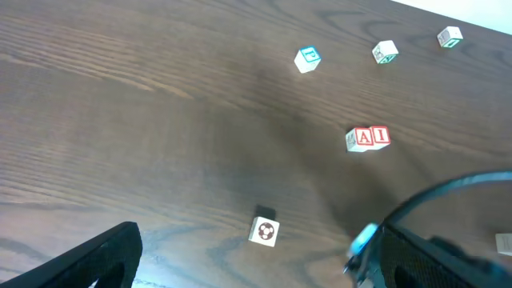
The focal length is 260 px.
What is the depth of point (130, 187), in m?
0.345
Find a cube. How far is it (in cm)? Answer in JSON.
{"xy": [385, 52], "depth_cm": 47.8}
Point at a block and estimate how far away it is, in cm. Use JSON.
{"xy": [308, 58], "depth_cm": 43.6}
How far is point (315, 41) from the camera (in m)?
0.492
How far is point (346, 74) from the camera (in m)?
0.480
